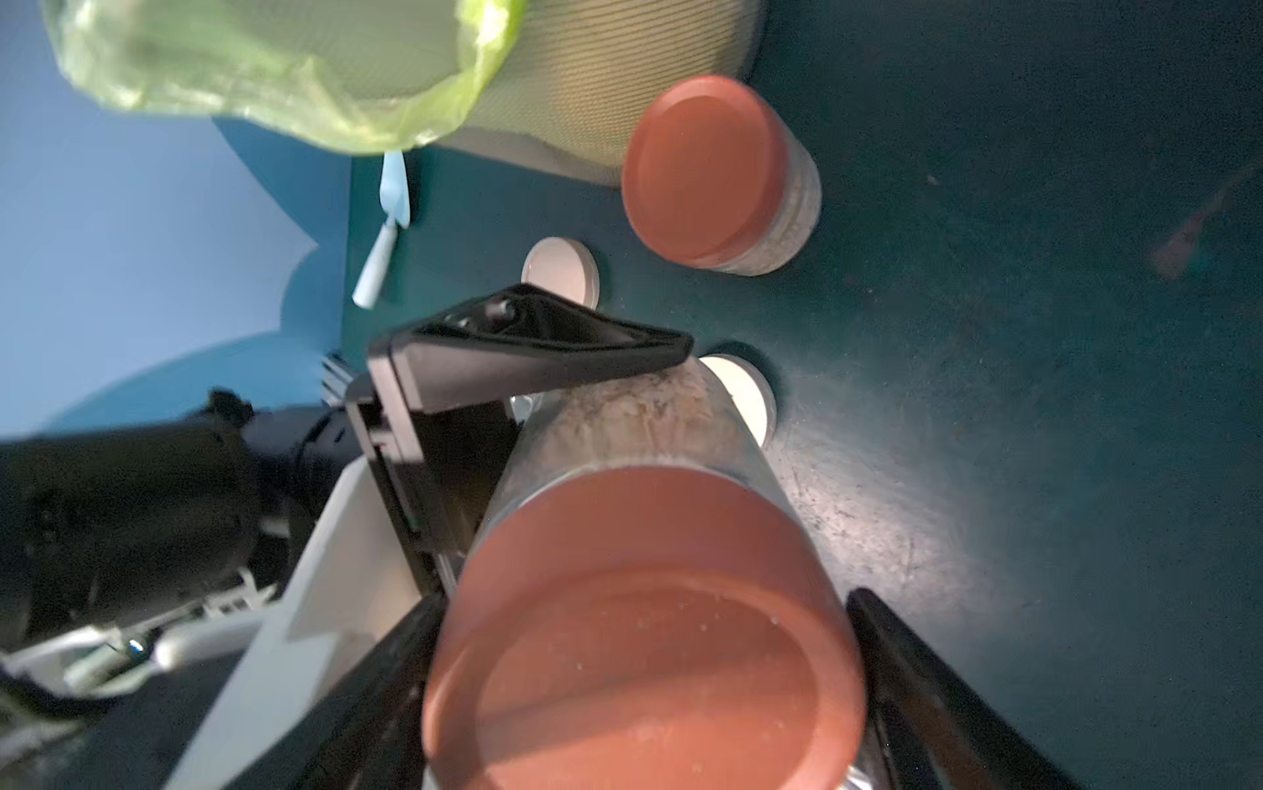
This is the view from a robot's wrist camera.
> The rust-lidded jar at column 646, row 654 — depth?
6.7 cm.
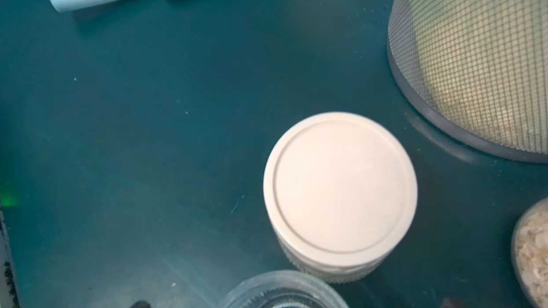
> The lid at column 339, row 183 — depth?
15.9 cm.
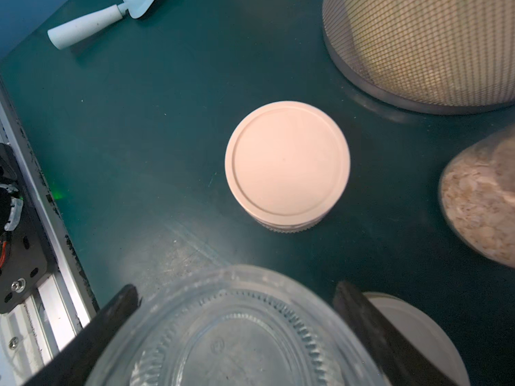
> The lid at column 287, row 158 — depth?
15.4 cm.
